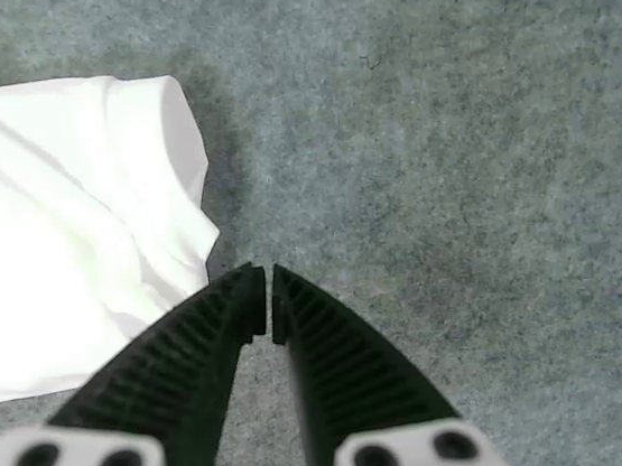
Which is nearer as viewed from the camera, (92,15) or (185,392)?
(185,392)

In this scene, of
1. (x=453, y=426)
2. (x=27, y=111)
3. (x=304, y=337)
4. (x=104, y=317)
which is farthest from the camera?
(x=104, y=317)

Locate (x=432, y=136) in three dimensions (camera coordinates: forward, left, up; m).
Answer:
(0.178, -0.042, 0.034)

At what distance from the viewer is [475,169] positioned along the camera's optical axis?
183mm

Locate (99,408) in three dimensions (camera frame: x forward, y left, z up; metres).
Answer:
(0.084, 0.035, -0.029)

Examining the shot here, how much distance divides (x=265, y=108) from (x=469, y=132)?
71 millimetres

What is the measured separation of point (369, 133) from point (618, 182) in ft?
0.302

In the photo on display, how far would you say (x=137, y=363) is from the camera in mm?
95

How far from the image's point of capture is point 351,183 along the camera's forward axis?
7.20 inches

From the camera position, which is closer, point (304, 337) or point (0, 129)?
point (304, 337)

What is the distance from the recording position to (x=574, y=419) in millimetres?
225

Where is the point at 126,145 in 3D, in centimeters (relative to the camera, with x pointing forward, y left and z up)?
(15.2, 5.6, 2.7)

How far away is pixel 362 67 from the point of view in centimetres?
16.9

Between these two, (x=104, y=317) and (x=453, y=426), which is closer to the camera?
(x=453, y=426)

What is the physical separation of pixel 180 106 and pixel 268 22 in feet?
0.130

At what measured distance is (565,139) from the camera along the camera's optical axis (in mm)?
180

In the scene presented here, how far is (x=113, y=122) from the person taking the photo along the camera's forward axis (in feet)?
0.495

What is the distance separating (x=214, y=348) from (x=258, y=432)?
0.138 metres

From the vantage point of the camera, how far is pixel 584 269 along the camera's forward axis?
0.654ft

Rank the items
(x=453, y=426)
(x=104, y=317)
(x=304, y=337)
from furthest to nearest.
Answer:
(x=104, y=317) → (x=304, y=337) → (x=453, y=426)

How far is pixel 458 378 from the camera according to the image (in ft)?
0.709

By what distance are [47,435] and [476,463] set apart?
0.063 m

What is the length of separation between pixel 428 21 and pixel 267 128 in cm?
6.3
